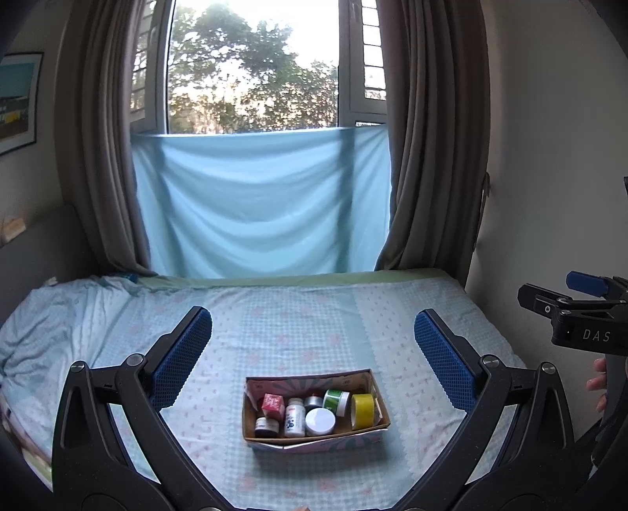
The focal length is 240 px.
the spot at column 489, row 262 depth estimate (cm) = 92.7
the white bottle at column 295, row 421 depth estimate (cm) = 44.8
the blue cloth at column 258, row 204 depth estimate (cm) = 112.0
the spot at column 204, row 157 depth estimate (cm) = 99.7
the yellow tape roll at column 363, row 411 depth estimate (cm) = 43.5
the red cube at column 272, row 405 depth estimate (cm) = 43.6
